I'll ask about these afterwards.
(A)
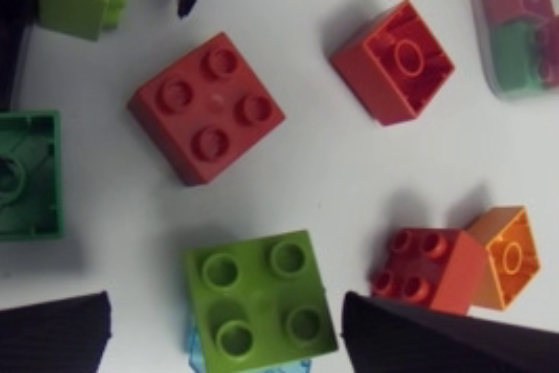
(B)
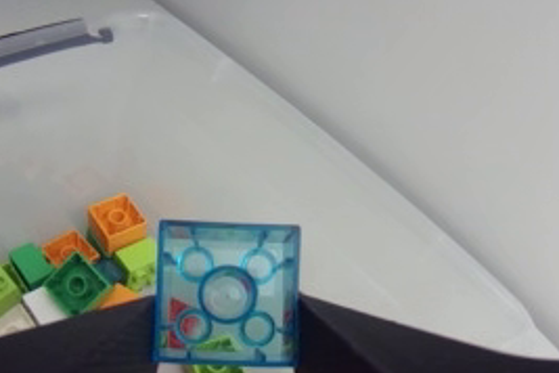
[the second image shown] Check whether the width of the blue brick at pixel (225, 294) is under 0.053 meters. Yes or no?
Yes

